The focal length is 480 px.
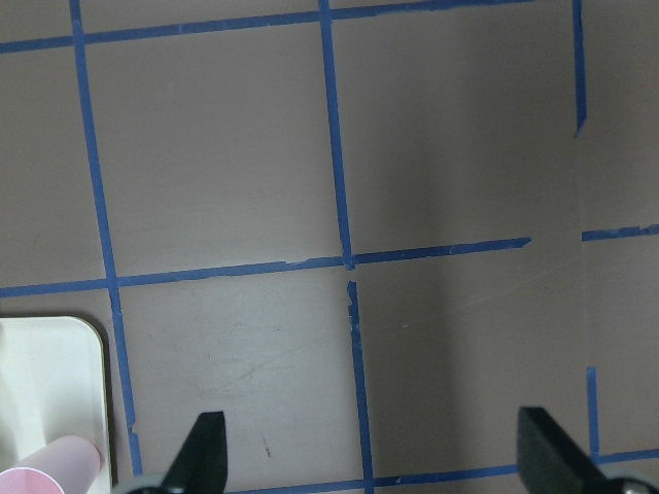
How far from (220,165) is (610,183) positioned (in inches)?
15.39

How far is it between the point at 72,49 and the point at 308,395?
416 millimetres

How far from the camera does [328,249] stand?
1.587 feet

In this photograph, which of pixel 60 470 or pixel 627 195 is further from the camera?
pixel 627 195

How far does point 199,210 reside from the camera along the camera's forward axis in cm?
47.9

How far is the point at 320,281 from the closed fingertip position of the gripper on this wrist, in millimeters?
328

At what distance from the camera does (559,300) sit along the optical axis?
1.609 ft

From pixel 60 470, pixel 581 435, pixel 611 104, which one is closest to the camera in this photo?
pixel 60 470

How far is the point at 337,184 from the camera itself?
0.478m

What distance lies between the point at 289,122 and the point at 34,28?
263 millimetres

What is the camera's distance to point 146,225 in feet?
1.575

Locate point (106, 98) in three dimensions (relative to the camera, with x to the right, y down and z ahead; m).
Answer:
(-0.221, -0.148, 0.468)

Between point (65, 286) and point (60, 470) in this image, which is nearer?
point (60, 470)

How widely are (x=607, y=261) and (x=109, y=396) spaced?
0.530m

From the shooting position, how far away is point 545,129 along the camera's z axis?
0.475 metres

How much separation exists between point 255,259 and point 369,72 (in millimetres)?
217

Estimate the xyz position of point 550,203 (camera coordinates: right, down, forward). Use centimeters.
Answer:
(22.0, -4.6, 48.1)

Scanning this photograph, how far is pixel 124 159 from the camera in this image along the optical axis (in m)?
0.474

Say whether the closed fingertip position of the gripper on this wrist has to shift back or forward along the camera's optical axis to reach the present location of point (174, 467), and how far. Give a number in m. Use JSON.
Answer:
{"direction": "back", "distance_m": 0.046}

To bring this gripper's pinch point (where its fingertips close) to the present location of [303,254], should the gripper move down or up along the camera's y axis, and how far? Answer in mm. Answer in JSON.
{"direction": "up", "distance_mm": 52}

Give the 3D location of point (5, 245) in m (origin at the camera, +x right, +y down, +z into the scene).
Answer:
(-0.330, -0.004, 0.481)

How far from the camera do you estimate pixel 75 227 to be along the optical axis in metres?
0.480

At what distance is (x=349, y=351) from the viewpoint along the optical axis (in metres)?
0.494

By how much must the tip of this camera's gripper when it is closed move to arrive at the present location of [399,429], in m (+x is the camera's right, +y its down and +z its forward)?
(0.058, 0.132, 0.342)

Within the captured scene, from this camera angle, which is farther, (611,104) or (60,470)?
(611,104)

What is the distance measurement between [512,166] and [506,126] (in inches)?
1.58

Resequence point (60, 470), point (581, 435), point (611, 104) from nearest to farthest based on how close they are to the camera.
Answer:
1. point (60, 470)
2. point (611, 104)
3. point (581, 435)
